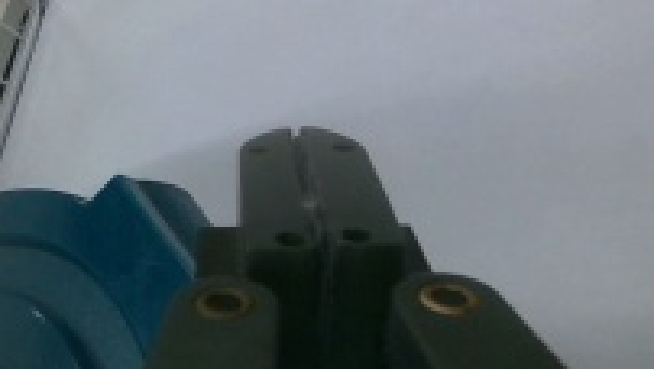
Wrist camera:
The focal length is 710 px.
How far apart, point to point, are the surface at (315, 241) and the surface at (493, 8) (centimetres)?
Looks like 12.1 centimetres.
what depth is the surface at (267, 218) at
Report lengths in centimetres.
Looks like 8.7 centimetres.
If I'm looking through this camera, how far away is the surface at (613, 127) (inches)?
About 6.1 inches from the camera.
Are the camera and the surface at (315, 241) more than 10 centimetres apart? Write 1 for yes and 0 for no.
0
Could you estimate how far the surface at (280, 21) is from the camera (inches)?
Looks like 8.7 inches.
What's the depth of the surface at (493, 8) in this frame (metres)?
0.184 metres, roughly.
